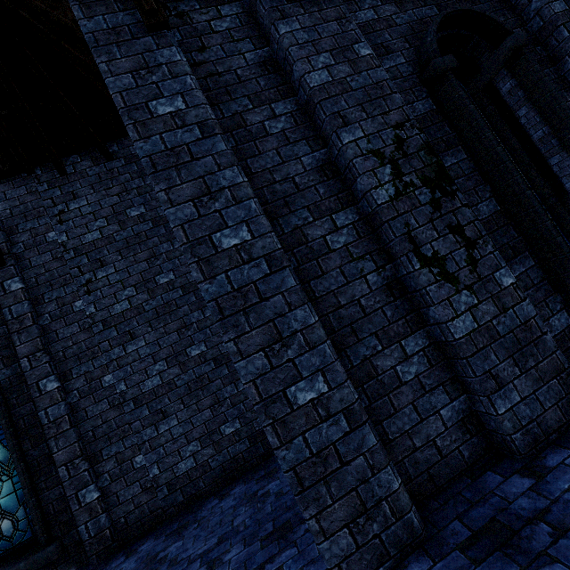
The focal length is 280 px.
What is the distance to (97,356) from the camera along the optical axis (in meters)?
5.19

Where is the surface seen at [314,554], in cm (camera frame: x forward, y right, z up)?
(264, 28, -250)

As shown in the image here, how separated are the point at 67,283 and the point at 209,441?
3.97 meters

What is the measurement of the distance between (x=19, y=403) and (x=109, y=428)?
1705 millimetres

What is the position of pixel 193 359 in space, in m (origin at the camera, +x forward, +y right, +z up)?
(5.40, -1.73, -1.41)

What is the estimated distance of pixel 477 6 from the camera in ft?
13.6

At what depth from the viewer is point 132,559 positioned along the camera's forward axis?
13.5ft

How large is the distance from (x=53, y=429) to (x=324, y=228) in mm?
5565

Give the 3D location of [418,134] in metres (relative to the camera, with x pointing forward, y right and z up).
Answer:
(3.12, 1.46, 1.66)

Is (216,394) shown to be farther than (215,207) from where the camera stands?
Yes

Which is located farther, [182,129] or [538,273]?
[538,273]

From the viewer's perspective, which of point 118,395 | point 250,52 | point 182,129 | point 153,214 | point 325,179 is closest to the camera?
point 182,129

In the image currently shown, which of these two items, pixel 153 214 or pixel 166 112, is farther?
pixel 153 214

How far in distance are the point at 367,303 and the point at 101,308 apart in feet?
16.3

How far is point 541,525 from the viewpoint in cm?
196

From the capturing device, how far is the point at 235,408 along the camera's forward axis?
17.4ft

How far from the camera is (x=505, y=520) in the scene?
2.10 metres

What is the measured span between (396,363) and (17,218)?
7.14 meters

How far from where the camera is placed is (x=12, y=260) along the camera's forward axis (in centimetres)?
530

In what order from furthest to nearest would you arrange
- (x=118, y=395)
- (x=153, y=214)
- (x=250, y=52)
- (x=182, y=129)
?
(x=153, y=214), (x=118, y=395), (x=250, y=52), (x=182, y=129)

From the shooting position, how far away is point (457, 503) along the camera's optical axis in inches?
95.7

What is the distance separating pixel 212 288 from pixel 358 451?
71.8 inches

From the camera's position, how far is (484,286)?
283 centimetres
